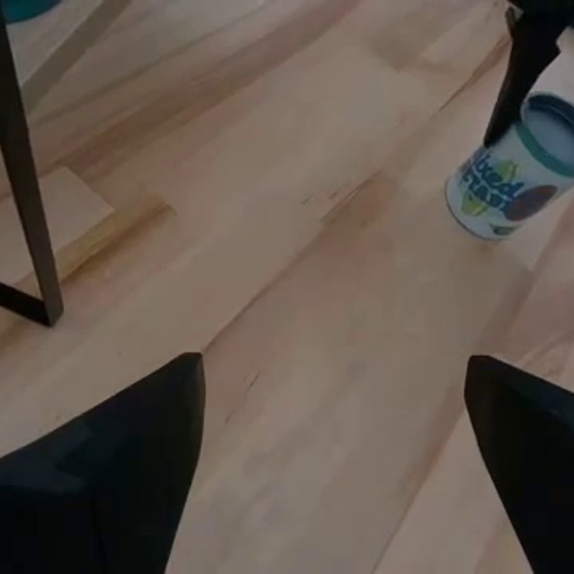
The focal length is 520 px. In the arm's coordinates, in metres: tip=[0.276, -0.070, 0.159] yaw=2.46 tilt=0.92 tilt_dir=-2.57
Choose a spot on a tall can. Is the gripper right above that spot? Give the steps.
Tall can: at (522, 172)
Where the gripper would land: (187, 490)
Error right in the picture ≈ 0.177 m
Error up in the picture ≈ 0.188 m
Picture right, in the arm's axes = (cos(yaw), sin(yaw)) = (cos(2.46), sin(2.46)) = (-0.777, 0.630)
Picture up, in the arm's axes = (-sin(yaw), cos(yaw)) = (-0.630, -0.777)
Move = error right × picture right + error up × picture up = 0.177 × (-0.777, 0.630) + 0.188 × (-0.630, -0.777) = (-0.256, -0.035) m
Target = tip + move = (0.276, -0.070) + (-0.256, -0.035) = (0.020, -0.105) m
Length of the move = √((-0.256)² + (-0.035)²) = 0.258 m
Lined up (within 0.02 m)? 0.258 ≥ 0.02, so no
